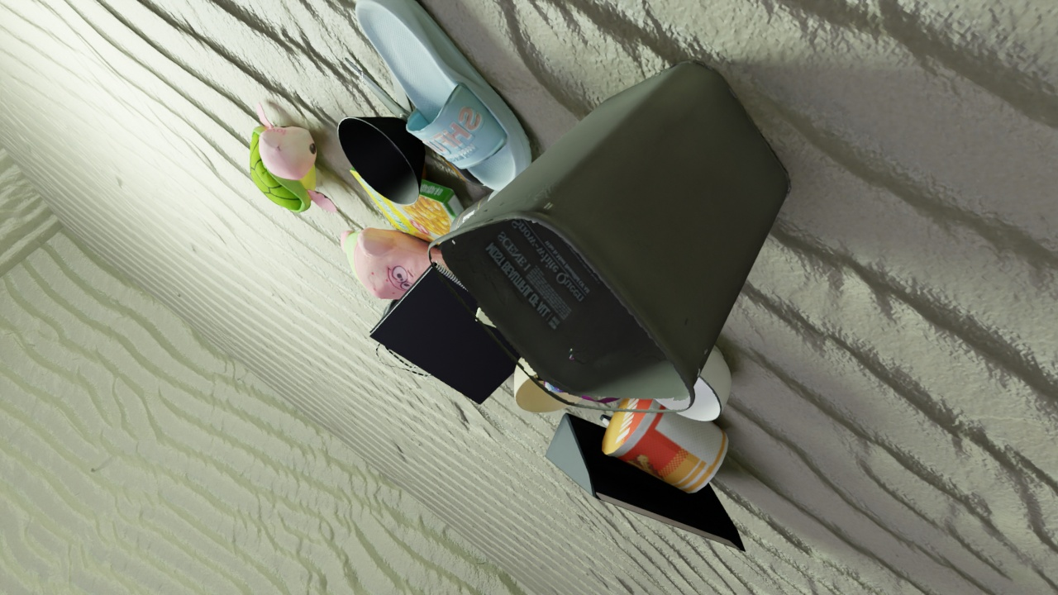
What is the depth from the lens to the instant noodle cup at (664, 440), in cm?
98.6
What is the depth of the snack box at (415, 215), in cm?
100.8
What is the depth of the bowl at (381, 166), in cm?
89.1
